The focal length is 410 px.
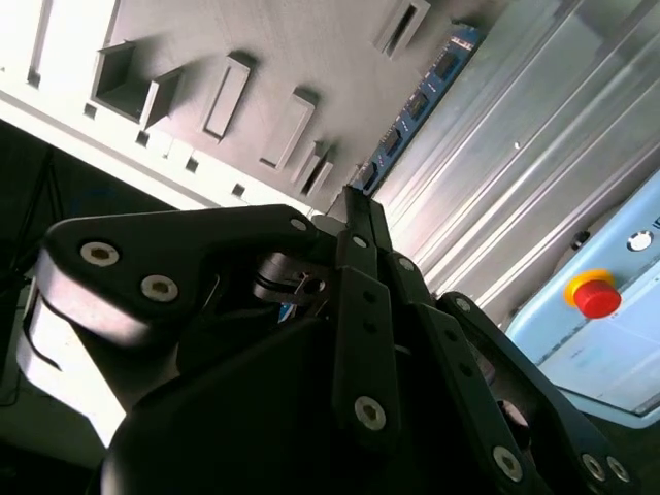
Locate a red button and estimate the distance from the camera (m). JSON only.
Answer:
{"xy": [596, 297], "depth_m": 0.293}

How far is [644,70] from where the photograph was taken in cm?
26.7

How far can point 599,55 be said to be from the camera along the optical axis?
0.863 feet

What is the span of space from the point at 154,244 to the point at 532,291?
0.361 m

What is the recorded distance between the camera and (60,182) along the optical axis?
117.3cm

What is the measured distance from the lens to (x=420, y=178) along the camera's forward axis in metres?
0.313

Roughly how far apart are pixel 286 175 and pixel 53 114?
0.578ft

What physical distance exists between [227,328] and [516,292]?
0.335 meters

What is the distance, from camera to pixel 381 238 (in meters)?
0.141

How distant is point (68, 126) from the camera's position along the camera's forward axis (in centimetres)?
30.4

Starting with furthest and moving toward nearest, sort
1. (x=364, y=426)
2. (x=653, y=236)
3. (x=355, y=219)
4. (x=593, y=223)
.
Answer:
(x=593, y=223) > (x=653, y=236) > (x=355, y=219) > (x=364, y=426)

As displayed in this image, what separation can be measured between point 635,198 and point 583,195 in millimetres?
42

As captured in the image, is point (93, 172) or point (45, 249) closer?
point (45, 249)

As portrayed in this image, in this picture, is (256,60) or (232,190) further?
(232,190)

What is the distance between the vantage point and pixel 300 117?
27.6 cm

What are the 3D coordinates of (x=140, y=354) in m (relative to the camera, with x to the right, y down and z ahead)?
(-0.033, 0.019, 0.072)

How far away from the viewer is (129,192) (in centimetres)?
119.1

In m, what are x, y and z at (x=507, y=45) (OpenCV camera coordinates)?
(0.116, -0.128, 0.261)
